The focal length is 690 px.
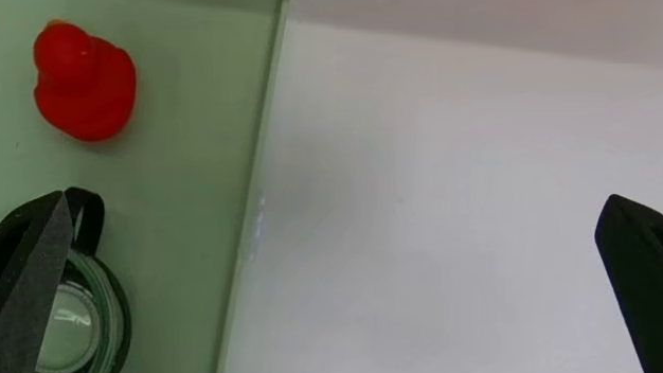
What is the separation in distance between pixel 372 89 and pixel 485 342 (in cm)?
12.7

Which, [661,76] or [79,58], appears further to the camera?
[661,76]

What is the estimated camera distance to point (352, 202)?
1.043 ft

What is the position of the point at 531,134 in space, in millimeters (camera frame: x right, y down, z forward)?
(91, -23, 328)

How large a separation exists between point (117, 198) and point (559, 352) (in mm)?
211

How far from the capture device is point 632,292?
109mm

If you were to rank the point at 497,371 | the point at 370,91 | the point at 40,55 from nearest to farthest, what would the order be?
the point at 40,55
the point at 497,371
the point at 370,91

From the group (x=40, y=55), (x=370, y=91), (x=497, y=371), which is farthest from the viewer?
(x=370, y=91)

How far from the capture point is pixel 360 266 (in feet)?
1.021

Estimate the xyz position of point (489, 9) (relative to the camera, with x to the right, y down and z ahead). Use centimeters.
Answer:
(7.4, -8.3, 34.2)

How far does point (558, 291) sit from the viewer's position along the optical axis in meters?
0.312

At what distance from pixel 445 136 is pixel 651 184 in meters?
0.095

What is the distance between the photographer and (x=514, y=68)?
1.101ft

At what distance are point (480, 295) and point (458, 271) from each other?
0.014 meters

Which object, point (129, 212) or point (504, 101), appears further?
point (504, 101)

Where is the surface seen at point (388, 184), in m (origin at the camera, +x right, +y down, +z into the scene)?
(0.025, 0.000, 0.320)

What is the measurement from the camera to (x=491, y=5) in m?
0.342

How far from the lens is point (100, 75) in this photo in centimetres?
29.6

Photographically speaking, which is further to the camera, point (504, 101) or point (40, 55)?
point (504, 101)

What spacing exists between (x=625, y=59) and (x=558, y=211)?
80 mm

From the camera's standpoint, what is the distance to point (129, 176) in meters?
0.315

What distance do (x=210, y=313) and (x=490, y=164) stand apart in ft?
0.475

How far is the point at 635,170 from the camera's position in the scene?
326 mm
